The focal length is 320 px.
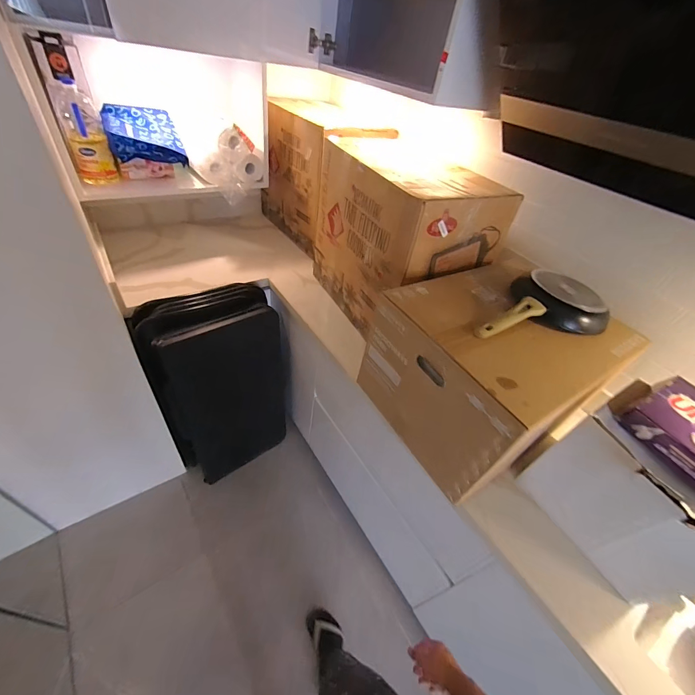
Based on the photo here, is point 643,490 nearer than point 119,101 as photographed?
Yes

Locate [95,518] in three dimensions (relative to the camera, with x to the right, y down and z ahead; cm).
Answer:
(-96.0, 65.3, 123.1)

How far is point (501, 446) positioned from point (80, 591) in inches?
55.99

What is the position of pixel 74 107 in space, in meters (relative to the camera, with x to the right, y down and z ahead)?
(-0.819, -0.719, 0.970)

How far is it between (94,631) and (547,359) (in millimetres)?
1549

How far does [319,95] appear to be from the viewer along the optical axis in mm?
1522

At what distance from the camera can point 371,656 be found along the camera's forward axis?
3.800 ft

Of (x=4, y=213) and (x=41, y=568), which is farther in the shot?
(x=41, y=568)

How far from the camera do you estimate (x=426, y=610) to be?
116.4cm

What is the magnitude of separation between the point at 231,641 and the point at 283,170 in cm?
178.9

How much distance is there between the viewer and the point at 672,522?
1.773ft

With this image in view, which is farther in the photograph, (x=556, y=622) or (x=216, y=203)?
(x=216, y=203)

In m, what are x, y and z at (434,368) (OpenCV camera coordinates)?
(0.184, 0.044, 0.686)

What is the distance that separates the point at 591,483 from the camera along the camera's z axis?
2.151 feet

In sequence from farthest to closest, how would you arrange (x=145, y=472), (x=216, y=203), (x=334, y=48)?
(x=216, y=203), (x=145, y=472), (x=334, y=48)

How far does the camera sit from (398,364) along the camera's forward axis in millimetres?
785

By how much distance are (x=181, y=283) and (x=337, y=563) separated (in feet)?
4.229

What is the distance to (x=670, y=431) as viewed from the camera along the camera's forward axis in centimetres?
59.3

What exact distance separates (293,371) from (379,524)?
29.46 inches

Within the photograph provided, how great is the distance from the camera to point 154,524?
127.8 centimetres

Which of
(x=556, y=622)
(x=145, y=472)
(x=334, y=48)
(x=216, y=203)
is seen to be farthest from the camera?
(x=216, y=203)

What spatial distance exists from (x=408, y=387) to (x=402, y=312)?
0.189 meters

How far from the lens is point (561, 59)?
1.047 meters
